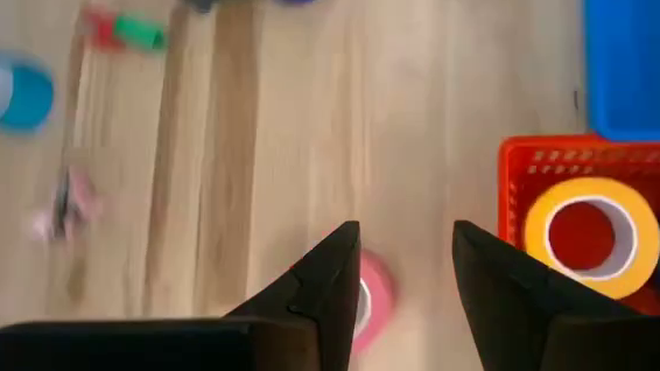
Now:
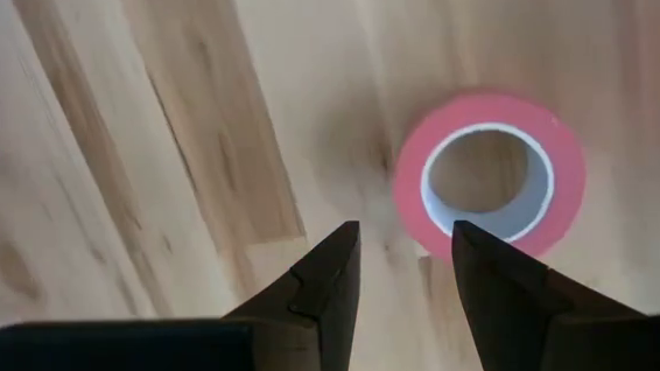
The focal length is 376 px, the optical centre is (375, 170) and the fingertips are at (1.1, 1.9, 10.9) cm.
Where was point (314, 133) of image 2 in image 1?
[266, 245]
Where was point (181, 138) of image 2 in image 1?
[202, 226]
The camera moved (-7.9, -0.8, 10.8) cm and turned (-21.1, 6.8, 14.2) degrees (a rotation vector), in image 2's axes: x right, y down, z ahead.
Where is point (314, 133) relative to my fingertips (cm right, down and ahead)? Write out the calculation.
In image 1: (266, 245)
Lens distortion: small
With the camera's turn undone = (266, 245) rotated by (21.1, -6.8, -14.2) degrees = (223, 137)
Parallax in x = 223 - 314 = -91 px
Pixels from centre = 223 - 375 = -152 px
Depth = (focal length × move right - pixels from centre × move ahead) / parallax = (376 × (-7.9) - (-152) × 10.8) / (-91) = (-2970.4 - (-1641.6)) / (-91) = -1328.8 / (-91) = 14.6 cm
Right of the camera = (x - centre x) × depth / focal length = (314 - 375) × 14.6 / 376 = -2.4 cm
Down from the camera = (y - centre y) × depth / focal length = (133 - 170) × 14.6 / 376 = -1.4 cm
From the fingertips = (right, down, depth) - fingertips = (-2.4, -1.4, 14.6) - (1.1, 1.9, 10.9) = (-3.5, -3.3, 3.7) cm
Between the fingers? no
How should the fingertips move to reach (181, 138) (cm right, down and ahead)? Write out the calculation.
In image 1: (202, 226)
Lens distortion: small
With the camera's turn undone = (202, 226) rotated by (21.1, -6.8, -14.2) degrees = (149, 136)
Parallax in x = 149 - 181 = -32 px
Pixels from centre = 149 - 375 = -226 px
Depth = (focal length × move right - pixels from centre × move ahead) / parallax = (376 × (-7.9) - (-226) × 10.8) / (-32) = (-2970.4 - (-2440.8)) / (-32) = -529.6 / (-32) = 16.6 cm
Right of the camera = (x - centre x) × depth / focal length = (181 - 375) × 16.6 / 376 = -8.6 cm
Down from the camera = (y - centre y) × depth / focal length = (138 - 170) × 16.6 / 376 = -1.4 cm
From the fingertips = (right, down, depth) - fingertips = (-8.6, -1.4, 16.6) - (1.1, 1.9, 10.9) = (-9.7, -3.3, 5.7) cm
Between the fingers? no
